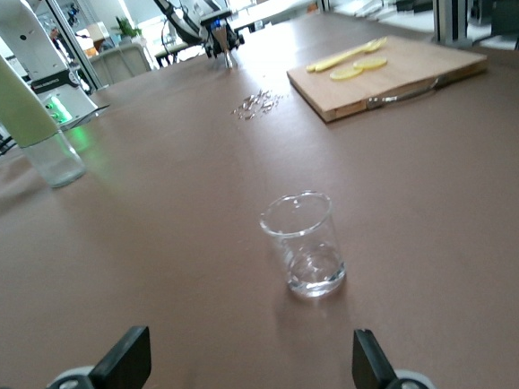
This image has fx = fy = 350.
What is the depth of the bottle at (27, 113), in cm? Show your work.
Physical size ≈ 6.6 cm
Opposite edges: (7, 129), (41, 104)
Apparent size = sqrt((41 - 7)^2 + (129 - 104)^2) = 42 px
Distance from the camera = focal length * physical size / apparent size = 350 * 6.6 / 42 = 55.0 cm
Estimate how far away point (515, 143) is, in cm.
31.9
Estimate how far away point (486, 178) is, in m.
0.290
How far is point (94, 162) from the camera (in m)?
0.677
